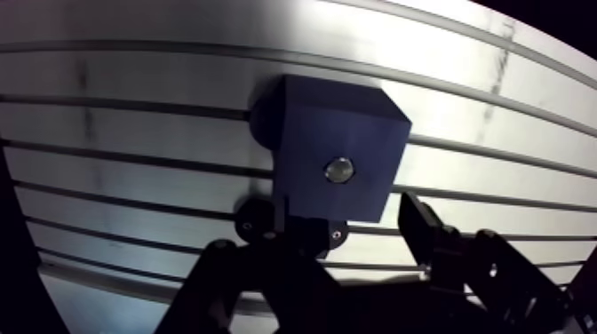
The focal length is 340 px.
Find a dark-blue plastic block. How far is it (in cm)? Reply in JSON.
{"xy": [355, 120], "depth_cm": 18.8}
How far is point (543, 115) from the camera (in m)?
0.261
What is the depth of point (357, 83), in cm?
24.7
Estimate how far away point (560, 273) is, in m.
0.378
